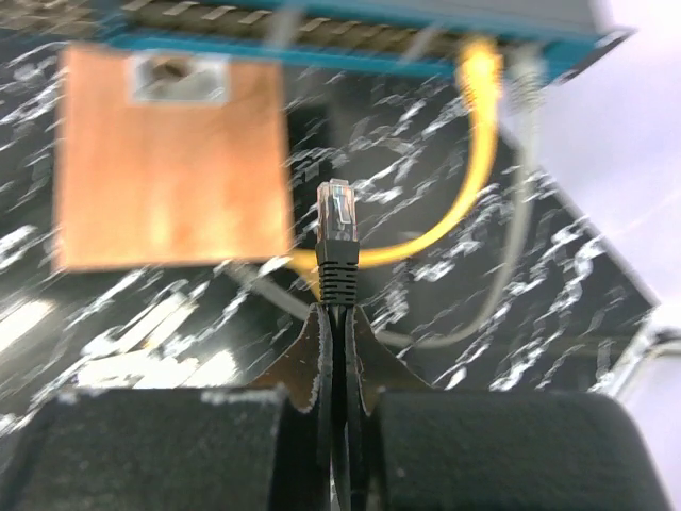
[request] Now find how far the surface at (287,262) is from the surface at (355,170). I need it in mm.
[reply] 137mm
[request] Now find how far the surface at (235,70) is from the surface at (394,319). I need it in mm.
[reply] 333mm
[request] Now find how far the surface at (413,191) is from the surface at (54,180). I need it in mm.
[reply] 387mm
[request] Please report the distance between the lens and the surface at (235,70). I need it in mm.
[reply] 468mm
